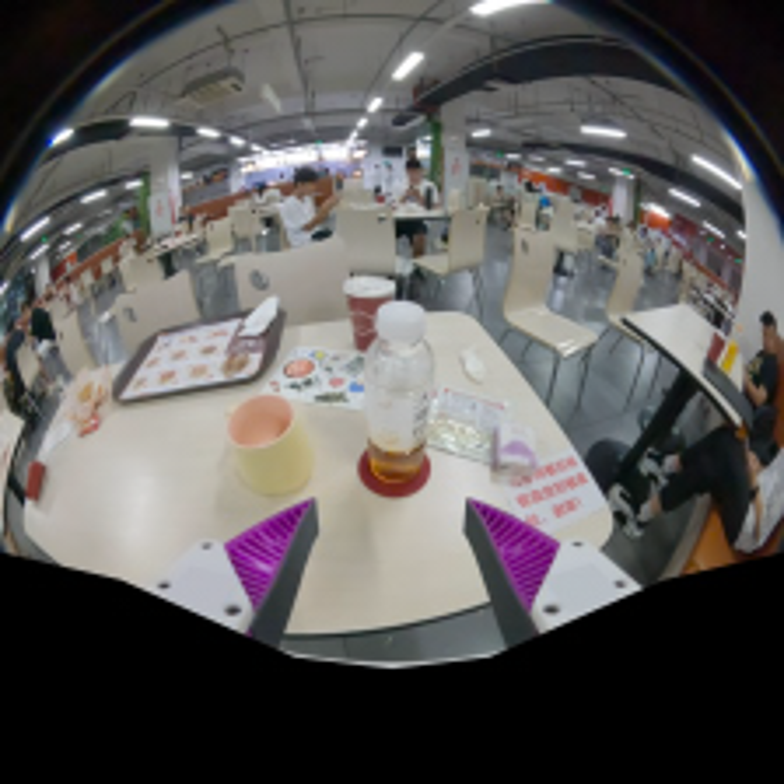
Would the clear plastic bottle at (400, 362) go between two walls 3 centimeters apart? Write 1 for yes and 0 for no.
0

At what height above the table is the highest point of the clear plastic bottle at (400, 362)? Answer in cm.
21.2 centimeters

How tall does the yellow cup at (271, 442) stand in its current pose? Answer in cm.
9.1 centimeters

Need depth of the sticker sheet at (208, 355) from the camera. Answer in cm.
55.9 centimeters

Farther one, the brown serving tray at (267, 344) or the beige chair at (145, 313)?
the beige chair

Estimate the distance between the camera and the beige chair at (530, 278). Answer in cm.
135.8 centimeters

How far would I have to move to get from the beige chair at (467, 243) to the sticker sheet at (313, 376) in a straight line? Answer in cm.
170.1 centimeters

